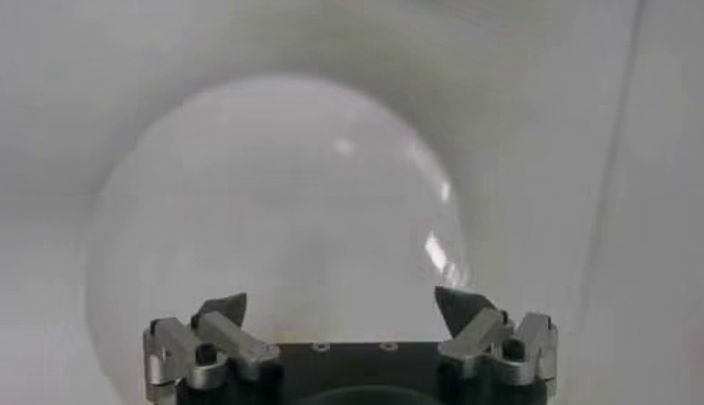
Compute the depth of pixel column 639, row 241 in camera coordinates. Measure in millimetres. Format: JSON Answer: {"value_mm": 508}
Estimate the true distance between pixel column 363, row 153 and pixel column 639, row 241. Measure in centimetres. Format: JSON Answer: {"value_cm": 32.3}
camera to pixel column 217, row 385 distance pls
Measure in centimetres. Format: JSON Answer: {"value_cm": 14.4}
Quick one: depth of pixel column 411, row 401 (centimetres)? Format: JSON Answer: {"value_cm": 13.8}
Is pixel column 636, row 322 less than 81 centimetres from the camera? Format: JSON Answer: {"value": true}
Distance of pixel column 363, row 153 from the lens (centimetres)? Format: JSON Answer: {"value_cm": 39.7}
